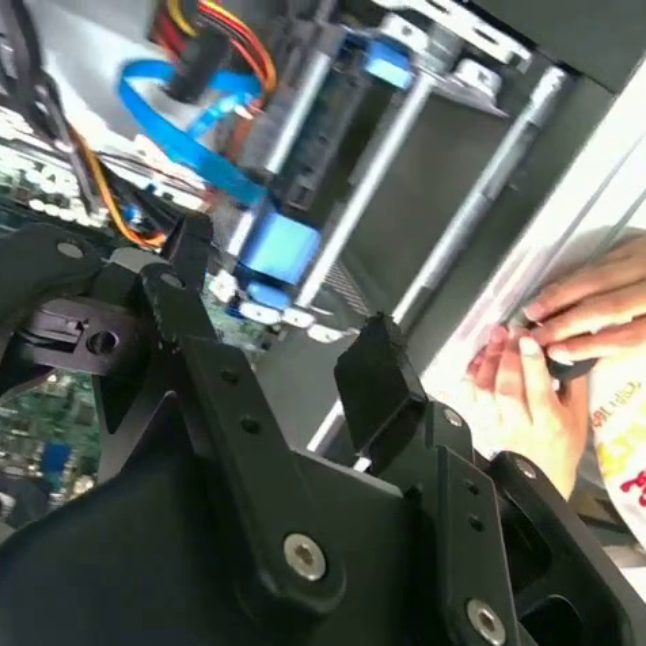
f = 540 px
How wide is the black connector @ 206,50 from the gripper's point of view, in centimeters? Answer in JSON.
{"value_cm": 1.2}
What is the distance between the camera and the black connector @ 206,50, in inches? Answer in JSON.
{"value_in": 6.5}
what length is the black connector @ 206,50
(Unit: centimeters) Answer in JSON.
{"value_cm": 2.3}
